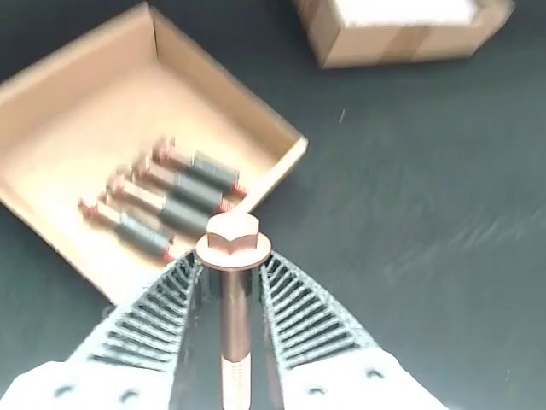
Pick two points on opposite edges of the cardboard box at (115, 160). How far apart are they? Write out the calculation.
Actual span ≈ 17.7 cm
Edges: (44, 239), (210, 56)
Span in the image = √((210 − 44)² + (239 − 56)²) = 247 px
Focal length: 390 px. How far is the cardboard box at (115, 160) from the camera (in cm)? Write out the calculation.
Distance = focal length × actual span ÷ span in the image = 390 × 17.7 ÷ 247 = 27.9 cm
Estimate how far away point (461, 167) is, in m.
0.374
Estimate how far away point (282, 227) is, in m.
0.294
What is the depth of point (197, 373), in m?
0.238
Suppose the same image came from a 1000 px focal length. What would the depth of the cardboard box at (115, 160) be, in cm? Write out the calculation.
Distance = focal length × actual span ÷ span in the image = 1000 × 17.7 ÷ 247 = 71.7 cm
